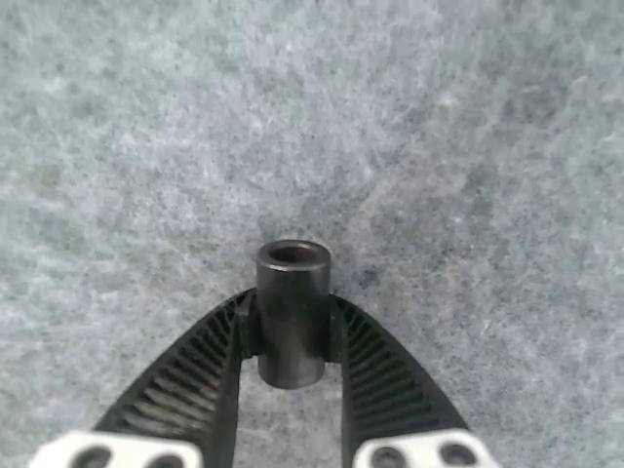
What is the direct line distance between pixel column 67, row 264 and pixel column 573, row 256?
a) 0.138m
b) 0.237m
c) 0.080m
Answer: a
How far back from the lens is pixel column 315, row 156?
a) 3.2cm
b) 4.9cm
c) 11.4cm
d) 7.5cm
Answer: c
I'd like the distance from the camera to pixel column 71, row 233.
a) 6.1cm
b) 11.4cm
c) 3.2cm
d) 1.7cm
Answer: b
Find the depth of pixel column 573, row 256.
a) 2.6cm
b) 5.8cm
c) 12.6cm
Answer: c
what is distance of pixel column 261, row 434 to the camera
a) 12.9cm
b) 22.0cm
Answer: a
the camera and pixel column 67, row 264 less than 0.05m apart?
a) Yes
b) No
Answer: b
